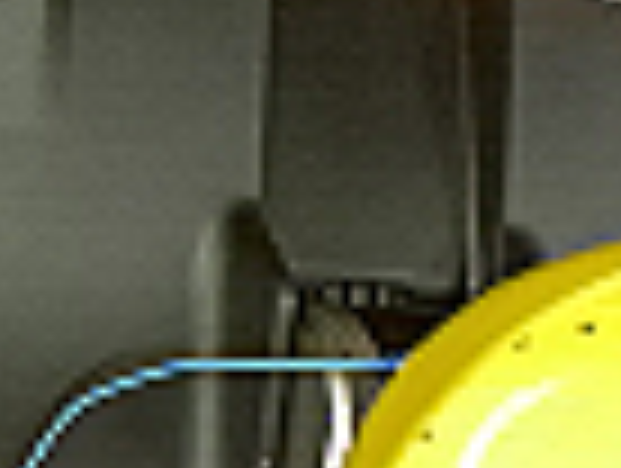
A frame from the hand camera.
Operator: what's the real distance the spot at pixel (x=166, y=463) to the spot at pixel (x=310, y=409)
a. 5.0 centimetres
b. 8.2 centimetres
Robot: b. 8.2 centimetres
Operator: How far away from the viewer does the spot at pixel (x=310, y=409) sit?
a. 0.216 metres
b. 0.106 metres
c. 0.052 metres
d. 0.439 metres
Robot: d. 0.439 metres
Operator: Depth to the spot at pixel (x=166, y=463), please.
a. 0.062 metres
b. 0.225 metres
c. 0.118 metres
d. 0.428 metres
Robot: d. 0.428 metres
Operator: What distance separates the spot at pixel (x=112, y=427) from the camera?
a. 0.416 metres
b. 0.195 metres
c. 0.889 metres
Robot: a. 0.416 metres
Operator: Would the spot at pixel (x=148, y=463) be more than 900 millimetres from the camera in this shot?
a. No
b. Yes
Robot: a. No
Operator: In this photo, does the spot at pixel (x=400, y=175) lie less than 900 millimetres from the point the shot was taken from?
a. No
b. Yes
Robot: b. Yes
